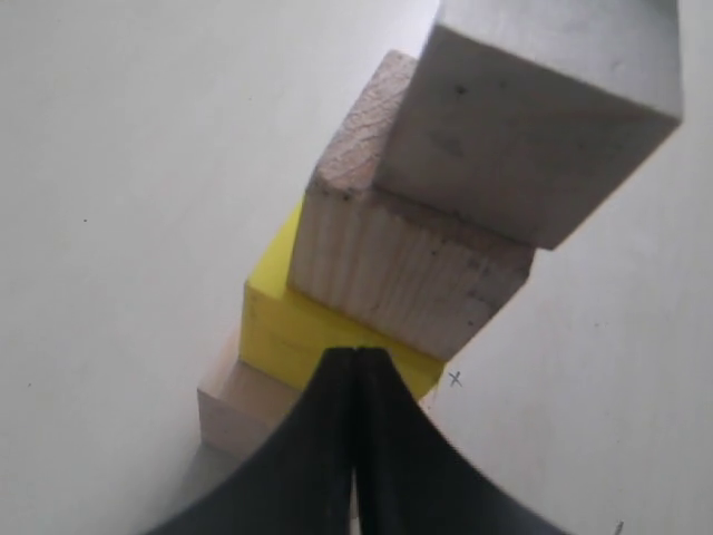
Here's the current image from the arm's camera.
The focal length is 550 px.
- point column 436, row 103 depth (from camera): 9 centimetres.
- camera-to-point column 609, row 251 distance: 38 centimetres.
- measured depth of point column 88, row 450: 24 centimetres.
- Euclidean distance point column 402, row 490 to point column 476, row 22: 7 centimetres.
